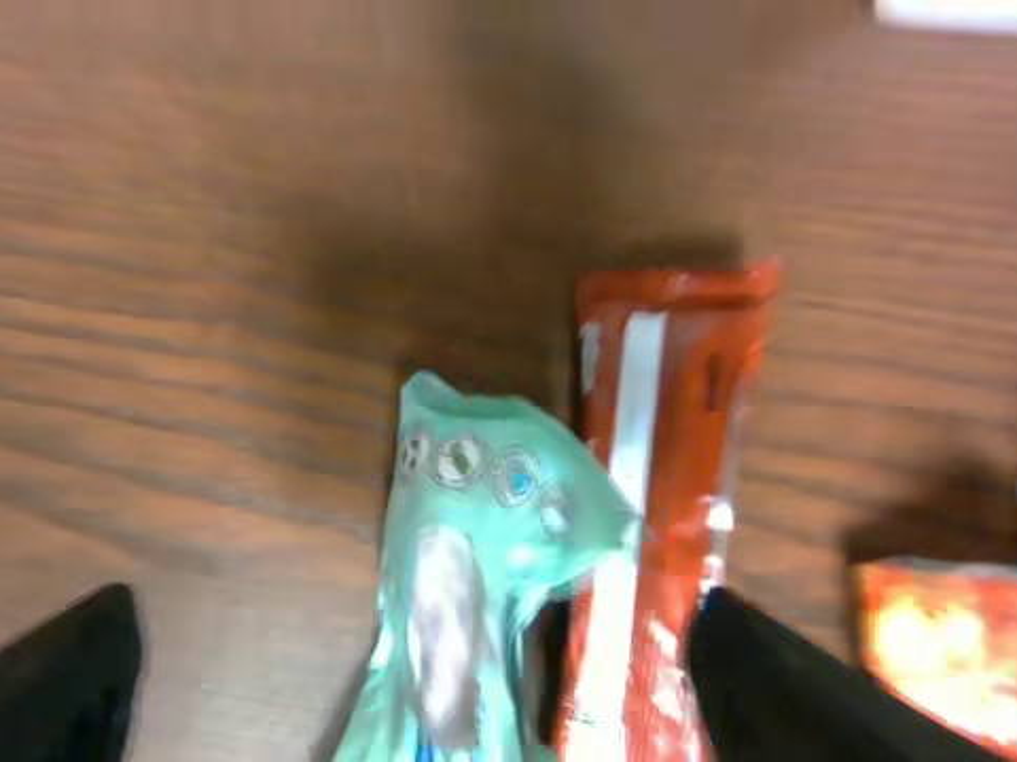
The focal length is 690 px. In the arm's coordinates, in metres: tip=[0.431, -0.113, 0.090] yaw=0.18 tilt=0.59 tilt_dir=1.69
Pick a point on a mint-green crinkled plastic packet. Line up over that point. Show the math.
Mint-green crinkled plastic packet: at (505, 517)
Going straight down, the gripper lands at: (394, 570)
Gap right in the image ≈ 0.024 m
Gap up in the image ≈ 0.012 m
Image right, in the arm's axes = (cos(yaw), sin(yaw)) = (cos(0.18), sin(0.18)) = (0.984, 0.179)
Image up, in the arm's axes = (-sin(yaw), cos(yaw)) = (-0.179, 0.984)
Move = gap right * image right + gap up * image up = 0.024 * (0.984, 0.179) + 0.012 * (-0.179, 0.984) = (0.021, 0.016) m
Target = tip + move = (0.431, -0.113) + (0.021, 0.016) = (0.452, -0.097) m
Length of the move = sqrt(0.021^2 + 0.016^2) = 0.026 m
Lined up before moving (within 0.02 m)? 0.026 >= 0.02, so no
